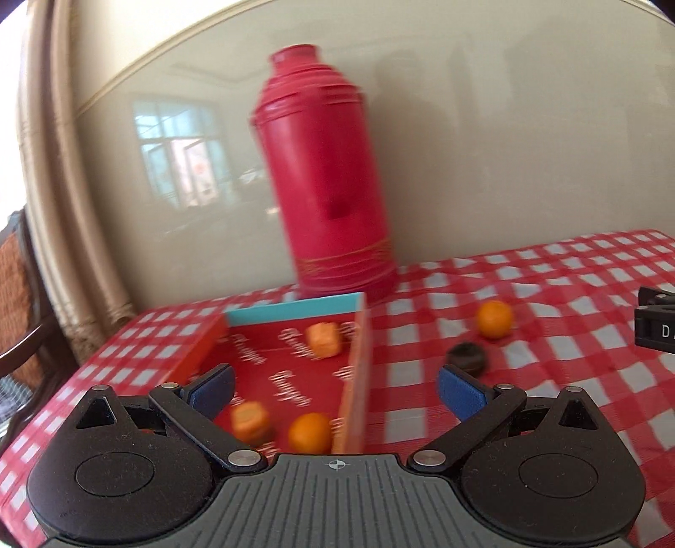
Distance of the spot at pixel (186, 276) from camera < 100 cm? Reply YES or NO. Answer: YES
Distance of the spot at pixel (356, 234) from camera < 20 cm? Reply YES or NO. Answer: NO
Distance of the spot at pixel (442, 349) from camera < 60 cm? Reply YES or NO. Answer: YES
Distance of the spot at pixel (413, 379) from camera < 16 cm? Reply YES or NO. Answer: NO
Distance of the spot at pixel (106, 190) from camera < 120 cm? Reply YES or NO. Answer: YES
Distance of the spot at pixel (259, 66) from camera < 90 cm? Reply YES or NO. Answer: YES
